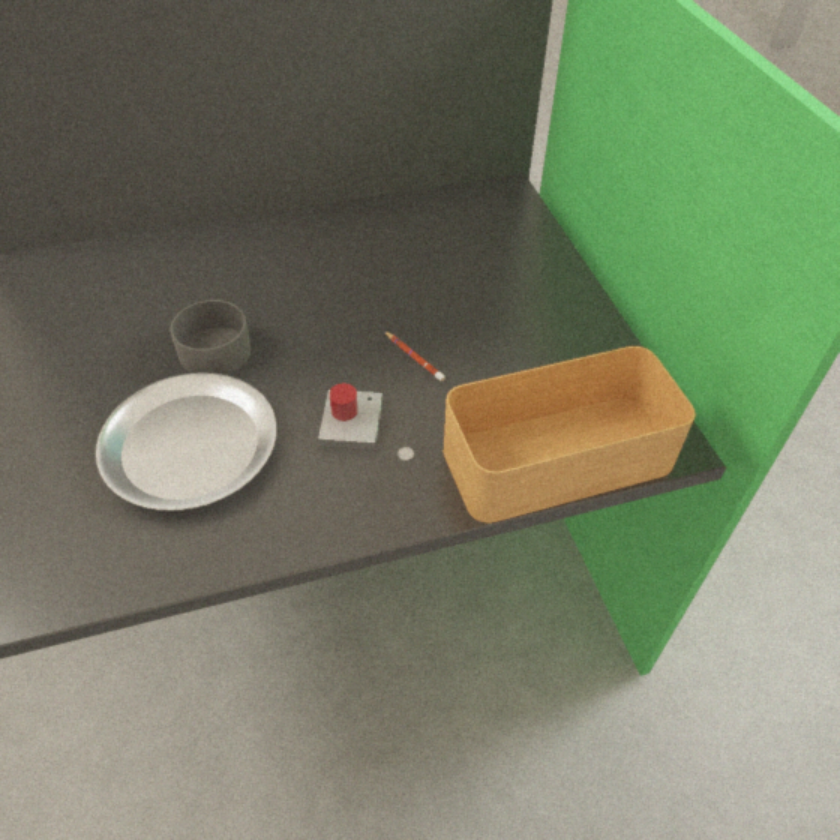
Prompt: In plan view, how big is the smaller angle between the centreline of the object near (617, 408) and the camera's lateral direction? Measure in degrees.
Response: ~18°.

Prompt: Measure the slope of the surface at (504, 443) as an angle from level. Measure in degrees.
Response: ~0°.

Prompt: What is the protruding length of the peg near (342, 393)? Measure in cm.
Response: ~3.6 cm.

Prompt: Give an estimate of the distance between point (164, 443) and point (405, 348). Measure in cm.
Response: ~37.0 cm.

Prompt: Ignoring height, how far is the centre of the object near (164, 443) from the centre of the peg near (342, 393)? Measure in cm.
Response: ~21.1 cm.

